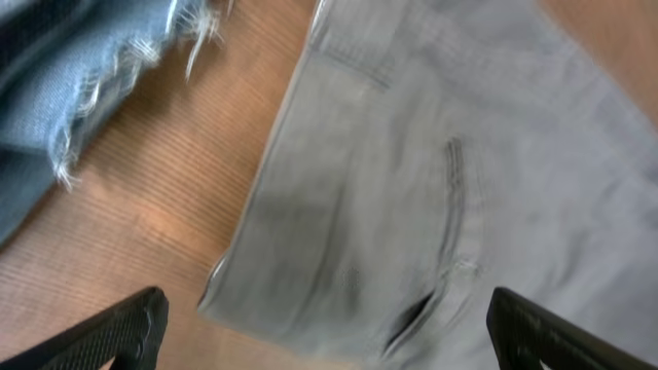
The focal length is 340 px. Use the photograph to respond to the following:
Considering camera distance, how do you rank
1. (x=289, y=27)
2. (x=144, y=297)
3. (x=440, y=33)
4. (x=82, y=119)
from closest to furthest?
(x=144, y=297), (x=82, y=119), (x=289, y=27), (x=440, y=33)

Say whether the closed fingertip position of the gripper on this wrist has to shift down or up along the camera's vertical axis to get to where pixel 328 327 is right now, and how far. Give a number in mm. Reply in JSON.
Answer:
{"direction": "down", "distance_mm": 49}

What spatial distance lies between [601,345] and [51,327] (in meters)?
0.183

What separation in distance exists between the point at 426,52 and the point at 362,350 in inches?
7.52

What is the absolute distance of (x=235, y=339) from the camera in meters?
0.171

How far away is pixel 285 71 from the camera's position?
17.0cm

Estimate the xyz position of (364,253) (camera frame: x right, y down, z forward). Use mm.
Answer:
(21, 41, 201)

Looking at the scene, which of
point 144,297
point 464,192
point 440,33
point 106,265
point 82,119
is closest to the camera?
point 144,297

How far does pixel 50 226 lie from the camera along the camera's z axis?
0.434 feet

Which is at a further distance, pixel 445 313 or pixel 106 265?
pixel 445 313

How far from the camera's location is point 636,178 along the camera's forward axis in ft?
1.126

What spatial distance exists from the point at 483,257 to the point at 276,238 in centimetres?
16.4

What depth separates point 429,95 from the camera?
0.697ft

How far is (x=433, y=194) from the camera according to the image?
0.222 meters

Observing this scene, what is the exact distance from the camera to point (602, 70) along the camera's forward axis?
0.297 meters

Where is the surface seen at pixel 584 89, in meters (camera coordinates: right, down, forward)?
(0.222, -0.084, 0.288)

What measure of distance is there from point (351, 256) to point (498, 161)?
13.7 centimetres

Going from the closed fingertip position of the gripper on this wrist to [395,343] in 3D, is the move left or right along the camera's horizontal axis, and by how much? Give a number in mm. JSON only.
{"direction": "right", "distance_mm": 44}

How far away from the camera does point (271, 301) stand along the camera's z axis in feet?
0.584

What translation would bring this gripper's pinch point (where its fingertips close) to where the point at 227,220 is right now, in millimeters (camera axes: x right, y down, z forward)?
(-49, -17, 68)

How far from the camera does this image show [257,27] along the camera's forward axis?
0.162 m

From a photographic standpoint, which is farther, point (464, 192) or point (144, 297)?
point (464, 192)

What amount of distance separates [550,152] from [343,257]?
0.204 metres

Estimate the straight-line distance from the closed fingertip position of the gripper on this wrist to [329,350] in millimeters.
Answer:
120

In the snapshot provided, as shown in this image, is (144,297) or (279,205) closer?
(144,297)

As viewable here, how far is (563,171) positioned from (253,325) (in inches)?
11.03

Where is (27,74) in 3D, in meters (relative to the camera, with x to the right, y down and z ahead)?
(-0.087, -0.032, 0.095)
